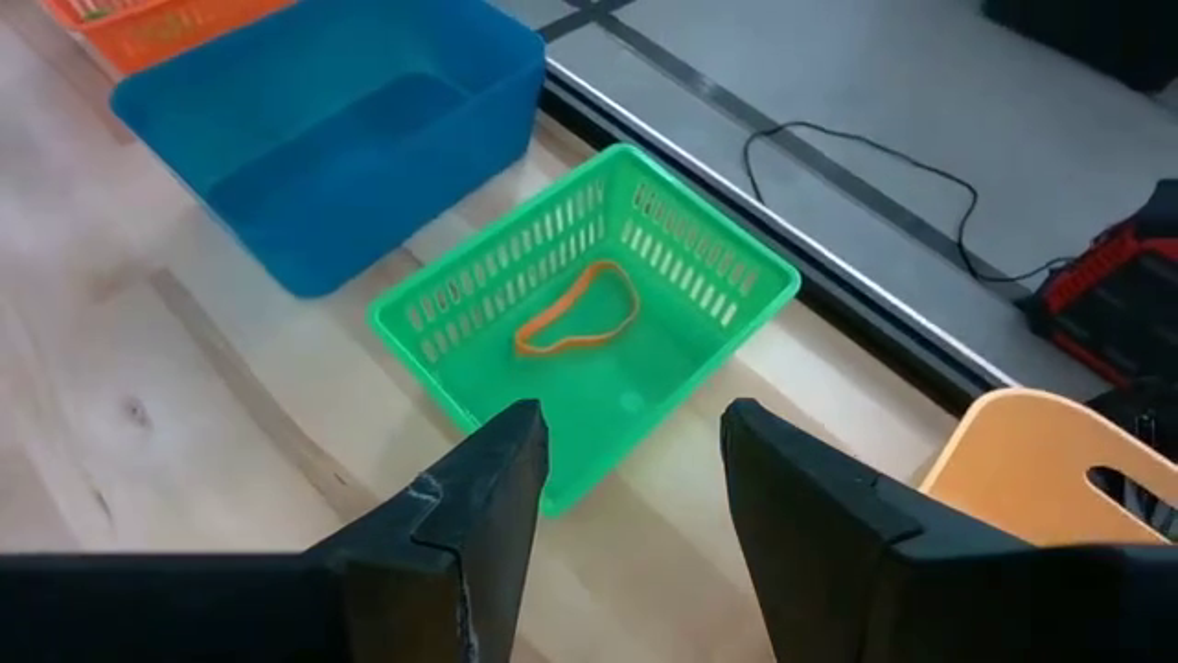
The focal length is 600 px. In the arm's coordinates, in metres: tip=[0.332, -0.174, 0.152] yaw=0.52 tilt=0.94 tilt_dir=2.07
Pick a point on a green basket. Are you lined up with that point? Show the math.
Green basket: at (589, 314)
Going straight down, the gripper lands at: (597, 585)
Gap right in the picture ≈ -0.003 m
Gap up in the picture ≈ 0.129 m
Picture right, in the arm's axes = (cos(yaw), sin(yaw)) = (cos(0.52), sin(0.52)) = (0.868, 0.497)
Picture up, in the arm's axes = (-sin(yaw), cos(yaw)) = (-0.497, 0.868)
Move = gap right × picture right + gap up × picture up = -0.003 × (0.868, 0.497) + 0.129 × (-0.497, 0.868) = (-0.067, 0.110) m
Target = tip + move = (0.332, -0.174) + (-0.067, 0.110) = (0.265, -0.064) m
Distance to move = √((-0.067)² + 0.110²) = 0.129 m
Lined up (within 0.02 m)? 0.129 ≥ 0.02, so no
